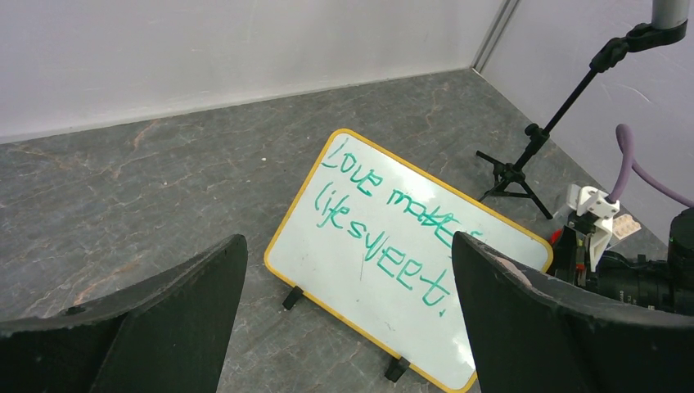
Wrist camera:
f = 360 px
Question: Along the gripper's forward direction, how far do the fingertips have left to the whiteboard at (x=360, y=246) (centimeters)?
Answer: about 15.2 centimeters

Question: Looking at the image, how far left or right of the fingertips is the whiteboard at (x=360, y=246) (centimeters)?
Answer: 1.3 centimeters to the right

